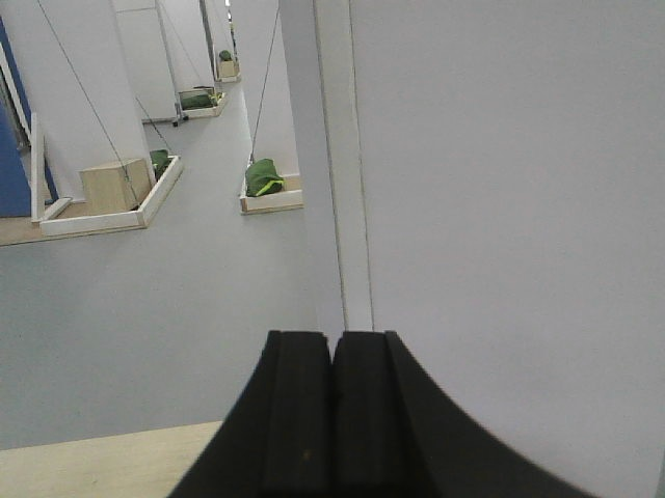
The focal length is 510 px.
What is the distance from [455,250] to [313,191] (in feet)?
0.572

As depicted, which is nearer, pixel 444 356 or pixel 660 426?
pixel 444 356

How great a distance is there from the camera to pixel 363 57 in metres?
0.465

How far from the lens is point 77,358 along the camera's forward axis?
73.70 inches

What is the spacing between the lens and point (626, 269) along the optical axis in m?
0.589

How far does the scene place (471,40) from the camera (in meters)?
0.474

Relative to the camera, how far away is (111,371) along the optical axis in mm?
1783

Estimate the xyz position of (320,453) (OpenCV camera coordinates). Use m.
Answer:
(-0.001, 0.033, 0.076)

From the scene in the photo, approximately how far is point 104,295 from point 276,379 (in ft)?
7.878

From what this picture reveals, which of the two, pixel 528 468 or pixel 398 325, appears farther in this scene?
pixel 398 325

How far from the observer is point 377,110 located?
486mm

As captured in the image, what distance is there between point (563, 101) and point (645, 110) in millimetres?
88

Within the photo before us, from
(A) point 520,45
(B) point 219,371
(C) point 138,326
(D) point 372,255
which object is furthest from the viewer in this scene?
(C) point 138,326

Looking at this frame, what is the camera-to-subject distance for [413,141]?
504 mm

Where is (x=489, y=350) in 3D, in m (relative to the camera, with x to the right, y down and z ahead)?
(0.191, 0.142, 0.617)

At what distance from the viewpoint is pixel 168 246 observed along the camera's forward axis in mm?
2557

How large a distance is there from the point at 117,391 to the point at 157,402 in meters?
0.177

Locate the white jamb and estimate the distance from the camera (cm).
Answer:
[343, 167], 49.7 cm
